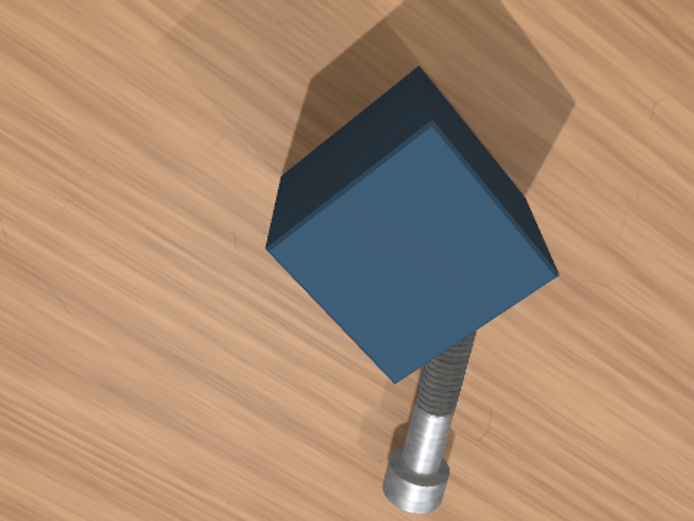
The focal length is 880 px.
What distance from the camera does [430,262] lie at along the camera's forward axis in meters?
0.13

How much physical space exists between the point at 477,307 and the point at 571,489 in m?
0.07

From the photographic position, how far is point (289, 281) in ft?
0.55

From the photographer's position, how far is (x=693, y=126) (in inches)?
5.99

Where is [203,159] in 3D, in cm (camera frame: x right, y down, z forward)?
(-2.6, -1.8, 15.6)

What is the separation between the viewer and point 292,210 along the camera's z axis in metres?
0.14

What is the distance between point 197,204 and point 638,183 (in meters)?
0.08

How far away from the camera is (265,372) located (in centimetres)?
17.6

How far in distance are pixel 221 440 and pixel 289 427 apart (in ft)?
0.05

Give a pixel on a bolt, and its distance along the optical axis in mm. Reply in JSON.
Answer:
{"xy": [427, 434], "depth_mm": 170}

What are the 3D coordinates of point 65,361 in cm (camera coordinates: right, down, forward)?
(-5.6, 2.0, 17.5)

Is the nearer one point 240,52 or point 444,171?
point 444,171

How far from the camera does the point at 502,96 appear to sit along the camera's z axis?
5.91 inches

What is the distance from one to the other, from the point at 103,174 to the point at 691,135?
0.337 feet

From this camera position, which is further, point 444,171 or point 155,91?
point 155,91

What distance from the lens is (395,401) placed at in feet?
0.58

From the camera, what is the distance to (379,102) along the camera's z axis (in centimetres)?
14.7

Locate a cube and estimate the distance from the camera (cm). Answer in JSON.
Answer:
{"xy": [407, 229], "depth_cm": 12.7}
